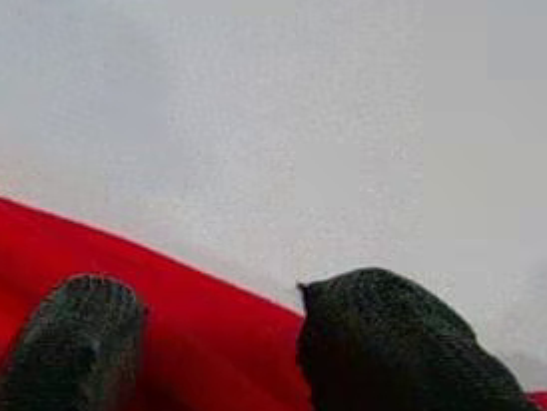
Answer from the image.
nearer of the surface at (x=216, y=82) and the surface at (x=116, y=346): the surface at (x=116, y=346)
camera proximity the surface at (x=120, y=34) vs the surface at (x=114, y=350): the surface at (x=114, y=350)
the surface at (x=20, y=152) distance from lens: 171 mm
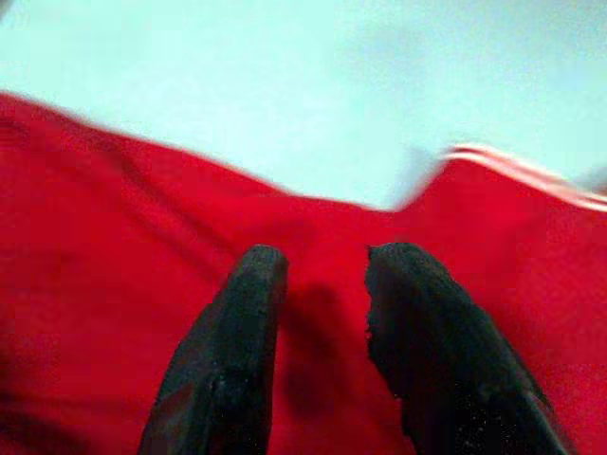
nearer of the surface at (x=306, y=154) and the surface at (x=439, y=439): the surface at (x=439, y=439)
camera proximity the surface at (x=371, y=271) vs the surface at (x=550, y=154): the surface at (x=371, y=271)
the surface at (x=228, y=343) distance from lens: 62 mm
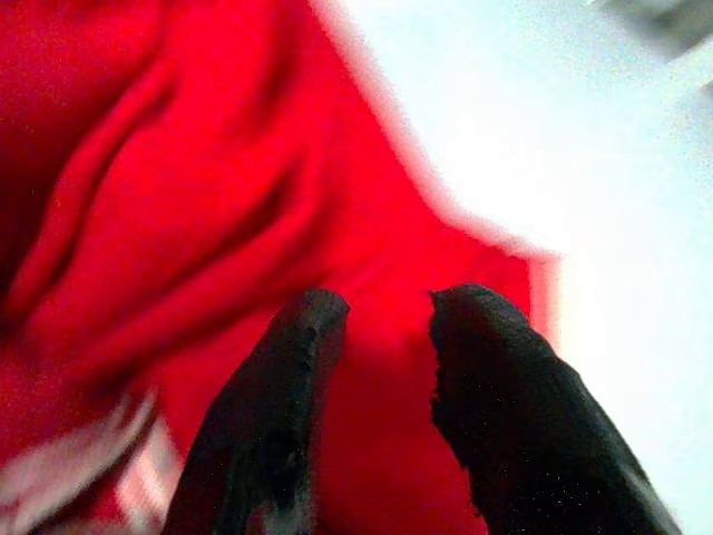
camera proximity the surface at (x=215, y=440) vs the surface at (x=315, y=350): the surface at (x=215, y=440)
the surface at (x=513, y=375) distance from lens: 70 mm
